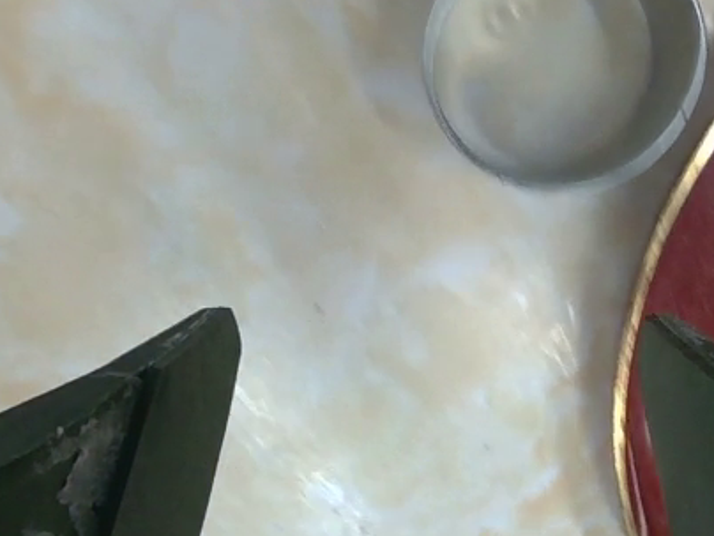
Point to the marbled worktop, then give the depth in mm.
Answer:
[22, 76], 233 mm

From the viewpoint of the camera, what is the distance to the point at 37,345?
10.10 inches

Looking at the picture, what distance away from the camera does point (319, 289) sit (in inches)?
9.62

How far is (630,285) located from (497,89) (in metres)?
0.075

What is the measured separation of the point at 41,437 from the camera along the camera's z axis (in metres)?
0.089

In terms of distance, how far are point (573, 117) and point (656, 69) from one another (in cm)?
2.8

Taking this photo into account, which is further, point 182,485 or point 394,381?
point 394,381

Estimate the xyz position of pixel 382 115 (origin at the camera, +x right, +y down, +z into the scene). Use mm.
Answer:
(8, -46, 228)

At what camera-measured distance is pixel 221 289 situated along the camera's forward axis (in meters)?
0.247

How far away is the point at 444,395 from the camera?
0.251m

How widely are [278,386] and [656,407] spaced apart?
149mm

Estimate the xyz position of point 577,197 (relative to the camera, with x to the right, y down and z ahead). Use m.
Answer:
(0.068, -0.022, 0.231)

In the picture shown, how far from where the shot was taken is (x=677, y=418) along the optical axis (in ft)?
0.380

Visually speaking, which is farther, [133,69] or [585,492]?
[585,492]

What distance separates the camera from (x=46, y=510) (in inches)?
3.20

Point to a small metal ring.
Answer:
[561, 170]

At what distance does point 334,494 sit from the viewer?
0.865ft

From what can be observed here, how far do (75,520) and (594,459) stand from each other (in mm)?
203

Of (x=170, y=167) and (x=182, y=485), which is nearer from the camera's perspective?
(x=182, y=485)
